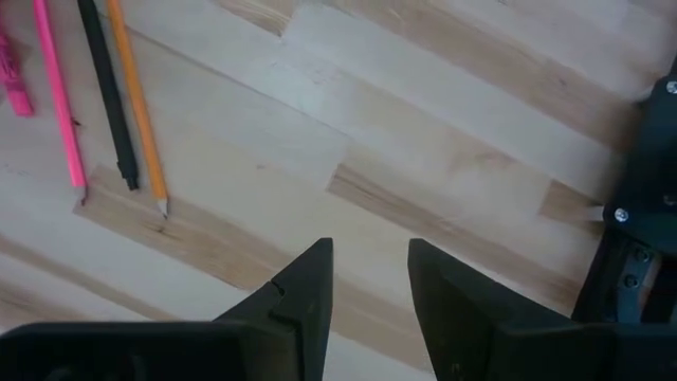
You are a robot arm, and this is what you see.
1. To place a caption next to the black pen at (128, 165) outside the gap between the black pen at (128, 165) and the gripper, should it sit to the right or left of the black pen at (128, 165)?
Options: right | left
left
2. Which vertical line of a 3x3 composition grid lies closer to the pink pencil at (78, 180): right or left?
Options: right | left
left
